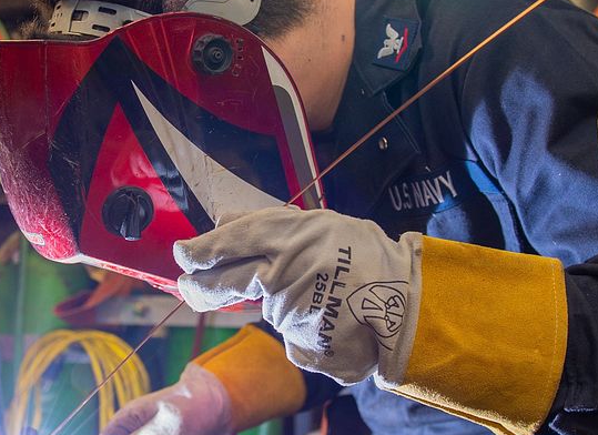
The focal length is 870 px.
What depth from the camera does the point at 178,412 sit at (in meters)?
1.49

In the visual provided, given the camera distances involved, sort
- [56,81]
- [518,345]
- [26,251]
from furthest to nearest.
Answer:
1. [26,251]
2. [56,81]
3. [518,345]

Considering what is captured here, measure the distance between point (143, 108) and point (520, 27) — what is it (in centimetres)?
50

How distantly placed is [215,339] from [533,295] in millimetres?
1462

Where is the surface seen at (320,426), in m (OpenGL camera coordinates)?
(0.05, -0.51, -2.10)

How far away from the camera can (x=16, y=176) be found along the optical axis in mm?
1106

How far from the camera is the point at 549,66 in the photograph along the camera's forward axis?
42.7 inches

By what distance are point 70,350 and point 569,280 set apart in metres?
1.64

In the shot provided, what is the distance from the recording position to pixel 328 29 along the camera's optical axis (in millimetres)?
1320

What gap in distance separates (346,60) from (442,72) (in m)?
0.18

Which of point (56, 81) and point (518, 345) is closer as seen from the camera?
point (518, 345)

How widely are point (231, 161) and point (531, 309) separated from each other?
1.40 feet

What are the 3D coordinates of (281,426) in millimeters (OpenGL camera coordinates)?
(-44, -524, -2174)

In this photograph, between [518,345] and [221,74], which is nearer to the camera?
[518,345]

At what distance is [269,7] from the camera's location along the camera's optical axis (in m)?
1.26

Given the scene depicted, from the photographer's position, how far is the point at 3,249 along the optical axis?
2333 mm

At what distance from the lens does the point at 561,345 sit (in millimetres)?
869

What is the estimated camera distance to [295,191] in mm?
1137

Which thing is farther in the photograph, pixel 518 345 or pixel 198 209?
pixel 198 209

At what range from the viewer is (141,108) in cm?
107

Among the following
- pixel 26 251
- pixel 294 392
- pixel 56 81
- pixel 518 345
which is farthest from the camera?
pixel 26 251

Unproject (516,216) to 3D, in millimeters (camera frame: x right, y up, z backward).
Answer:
(313, 1, -1242)

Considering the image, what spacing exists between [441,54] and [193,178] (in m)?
0.41
